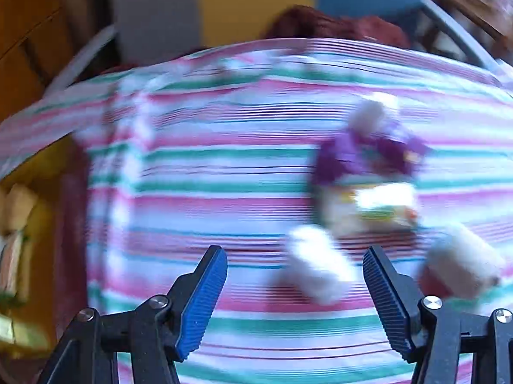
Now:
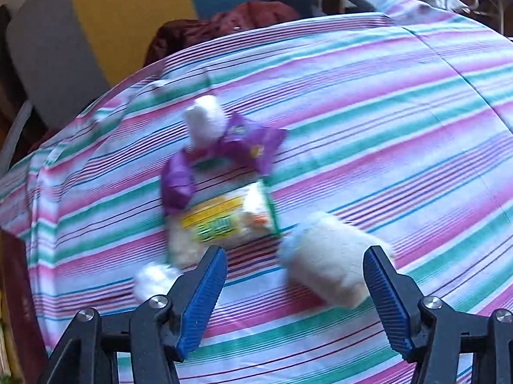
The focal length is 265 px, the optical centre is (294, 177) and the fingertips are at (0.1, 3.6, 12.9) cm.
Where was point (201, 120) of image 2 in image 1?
[379, 113]
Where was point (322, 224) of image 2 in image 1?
[464, 232]
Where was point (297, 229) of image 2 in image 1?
[448, 231]
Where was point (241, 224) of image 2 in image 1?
[399, 213]
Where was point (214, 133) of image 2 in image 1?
[384, 128]
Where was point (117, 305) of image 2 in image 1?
[231, 259]
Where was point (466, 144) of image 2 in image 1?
out of view
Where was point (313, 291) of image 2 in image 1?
[445, 283]
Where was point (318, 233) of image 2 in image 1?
[465, 237]
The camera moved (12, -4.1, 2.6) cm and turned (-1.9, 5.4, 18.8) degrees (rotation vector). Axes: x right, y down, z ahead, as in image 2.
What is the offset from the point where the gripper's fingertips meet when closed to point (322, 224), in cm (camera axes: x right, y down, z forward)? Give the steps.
In image 1: (464, 232)
Lens distortion: too large to triangulate
Depth ≈ 18.4 cm
Right of the camera = (x - centre x) · depth / focal length = (322 - 294) · 18.4 / 265 = 1.9 cm
Down from the camera = (y - centre y) · depth / focal length = (224 - 177) · 18.4 / 265 = 3.3 cm
From the fingertips = (right, down, depth) - fingertips = (1.9, 3.3, 18.4) - (0.1, 3.6, 12.9) = (1.8, -0.3, 5.5) cm
Between the fingers? no
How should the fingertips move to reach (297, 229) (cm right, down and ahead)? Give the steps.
In image 1: (448, 231)
Lens distortion: too large to triangulate
Depth ≈ 18.6 cm
Right of the camera = (x - centre x) · depth / focal length = (297 - 294) · 18.6 / 265 = 0.2 cm
Down from the camera = (y - centre y) · depth / focal length = (229 - 177) · 18.6 / 265 = 3.6 cm
From the fingertips = (right, down, depth) - fingertips = (0.2, 3.6, 18.6) - (0.1, 3.6, 12.9) = (0.1, 0.0, 5.7) cm
Between the fingers? no
